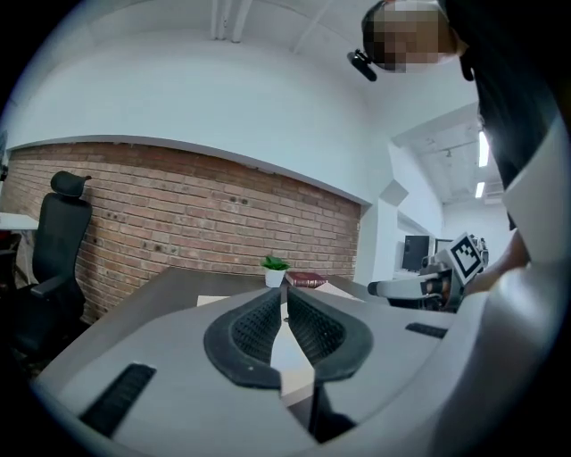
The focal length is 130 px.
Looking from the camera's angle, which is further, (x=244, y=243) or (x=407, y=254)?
(x=407, y=254)

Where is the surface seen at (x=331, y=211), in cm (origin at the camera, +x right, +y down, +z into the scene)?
(37.7, -11.9, 108.8)

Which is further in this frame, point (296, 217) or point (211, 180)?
point (296, 217)

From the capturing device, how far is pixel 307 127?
859 millimetres

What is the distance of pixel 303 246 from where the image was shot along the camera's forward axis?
96.4 cm

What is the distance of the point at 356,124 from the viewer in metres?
1.130

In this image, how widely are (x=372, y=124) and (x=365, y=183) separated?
0.880 meters

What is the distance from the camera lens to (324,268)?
1036 mm

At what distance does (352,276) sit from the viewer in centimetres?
117.8

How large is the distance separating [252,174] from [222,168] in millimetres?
189

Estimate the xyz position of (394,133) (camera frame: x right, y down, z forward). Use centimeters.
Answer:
(112.2, -95.3, 100.3)

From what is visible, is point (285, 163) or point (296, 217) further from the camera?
point (296, 217)

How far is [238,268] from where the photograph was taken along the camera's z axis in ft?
2.532

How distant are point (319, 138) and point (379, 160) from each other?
0.657 metres

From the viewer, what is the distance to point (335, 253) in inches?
43.01

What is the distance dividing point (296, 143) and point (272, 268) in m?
0.793

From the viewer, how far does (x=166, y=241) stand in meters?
0.608

